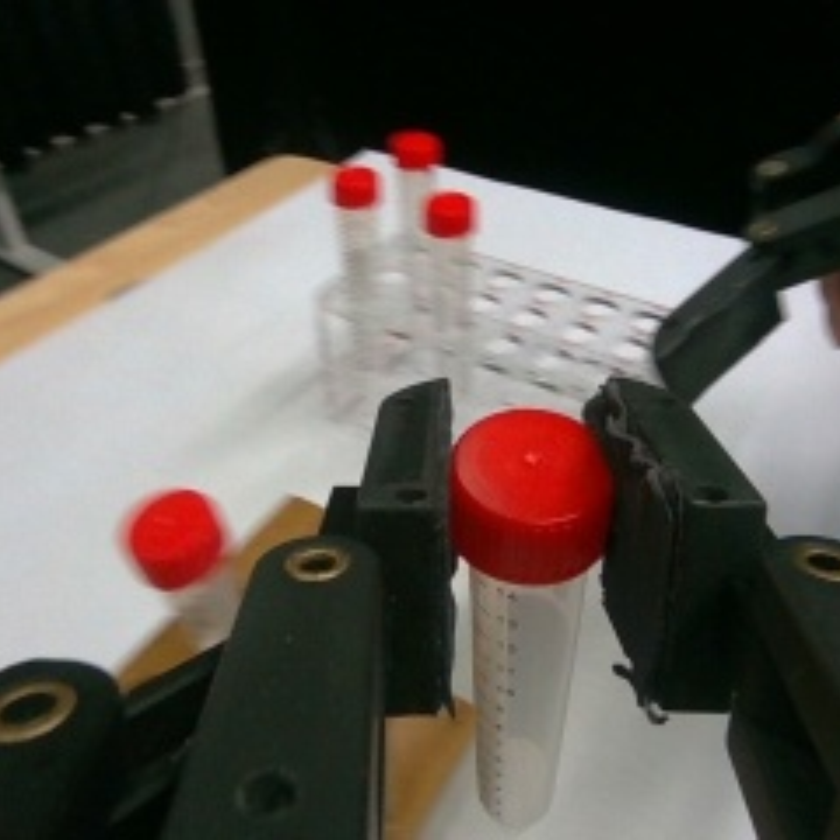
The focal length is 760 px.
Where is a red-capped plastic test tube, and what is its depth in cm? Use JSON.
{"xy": [173, 533], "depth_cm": 16.1}
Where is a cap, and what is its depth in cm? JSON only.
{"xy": [530, 474], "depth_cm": 9.0}
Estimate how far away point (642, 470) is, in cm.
8.3
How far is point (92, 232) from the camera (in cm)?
182.1
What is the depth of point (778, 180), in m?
0.203
